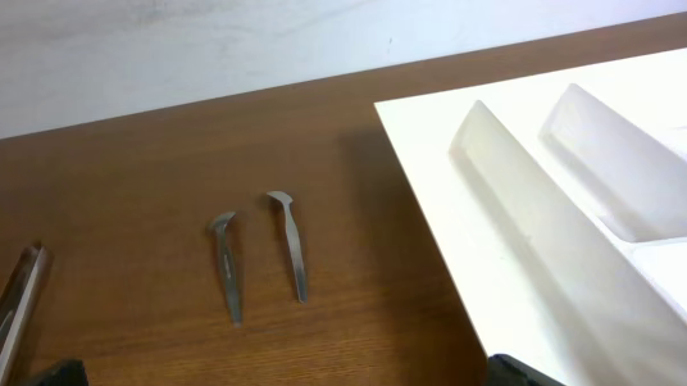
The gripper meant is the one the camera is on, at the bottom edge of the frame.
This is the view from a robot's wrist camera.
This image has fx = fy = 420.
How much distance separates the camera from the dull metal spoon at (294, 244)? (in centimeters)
33.7 cm.

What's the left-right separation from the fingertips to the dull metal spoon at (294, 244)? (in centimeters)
0.4 cm right.

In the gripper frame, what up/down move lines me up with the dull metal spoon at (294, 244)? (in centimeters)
8.5 cm down.

